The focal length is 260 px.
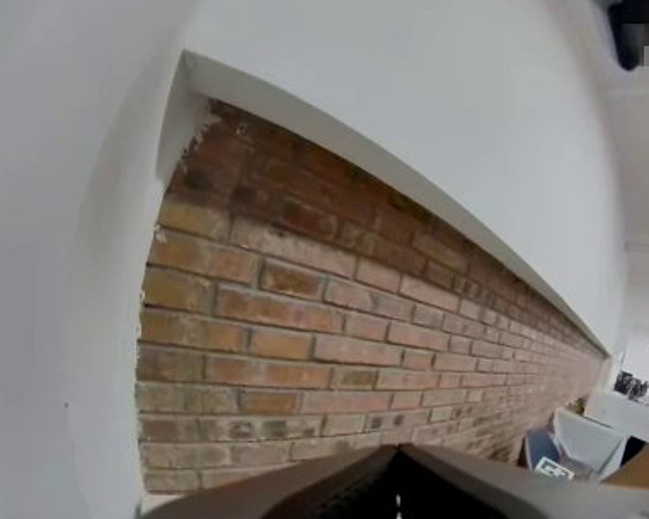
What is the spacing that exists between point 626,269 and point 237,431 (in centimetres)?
459.4

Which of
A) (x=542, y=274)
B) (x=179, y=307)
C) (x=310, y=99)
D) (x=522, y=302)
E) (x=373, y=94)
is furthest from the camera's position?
(x=522, y=302)

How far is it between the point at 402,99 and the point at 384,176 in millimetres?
134

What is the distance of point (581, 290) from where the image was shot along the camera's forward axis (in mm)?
897

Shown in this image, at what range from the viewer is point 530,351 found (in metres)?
0.921

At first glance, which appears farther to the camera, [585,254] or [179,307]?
[585,254]

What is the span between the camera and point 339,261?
51.8cm

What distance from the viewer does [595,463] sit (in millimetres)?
784

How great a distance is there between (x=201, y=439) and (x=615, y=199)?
301.8 centimetres

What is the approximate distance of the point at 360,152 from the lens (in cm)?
41.4

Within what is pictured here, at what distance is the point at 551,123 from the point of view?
0.653 metres

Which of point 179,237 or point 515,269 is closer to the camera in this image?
point 179,237

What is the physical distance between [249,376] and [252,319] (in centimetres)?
10.7

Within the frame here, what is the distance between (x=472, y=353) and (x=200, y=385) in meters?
0.776

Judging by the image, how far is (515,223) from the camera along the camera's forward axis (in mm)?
542

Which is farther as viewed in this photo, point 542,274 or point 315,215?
point 542,274

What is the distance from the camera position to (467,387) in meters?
0.704

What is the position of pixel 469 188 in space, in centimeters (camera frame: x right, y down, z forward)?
(27.3, -15.3, 45.9)

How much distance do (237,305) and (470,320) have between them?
0.665m

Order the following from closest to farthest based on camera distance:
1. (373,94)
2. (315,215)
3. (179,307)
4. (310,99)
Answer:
1. (310,99)
2. (373,94)
3. (179,307)
4. (315,215)

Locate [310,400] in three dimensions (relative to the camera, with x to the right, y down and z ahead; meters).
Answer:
(-0.039, 0.286, 0.481)

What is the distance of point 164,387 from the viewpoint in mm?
380

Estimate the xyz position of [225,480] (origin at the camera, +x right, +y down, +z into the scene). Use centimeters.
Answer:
(-22.8, 42.1, 39.6)
